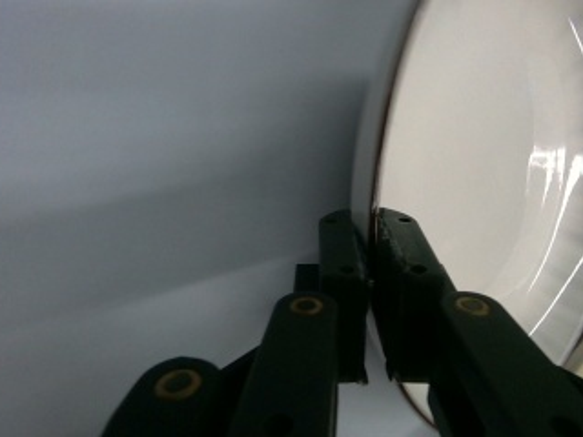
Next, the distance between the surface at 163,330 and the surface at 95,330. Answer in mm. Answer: ~16 mm.
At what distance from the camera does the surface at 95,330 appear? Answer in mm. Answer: ~103 mm.
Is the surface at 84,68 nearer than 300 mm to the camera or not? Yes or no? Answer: Yes.
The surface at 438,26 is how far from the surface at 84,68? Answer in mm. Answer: ~110 mm.
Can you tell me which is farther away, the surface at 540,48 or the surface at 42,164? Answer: The surface at 540,48.
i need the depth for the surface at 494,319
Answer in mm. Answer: ~64 mm.
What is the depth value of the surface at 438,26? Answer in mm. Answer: ~131 mm.
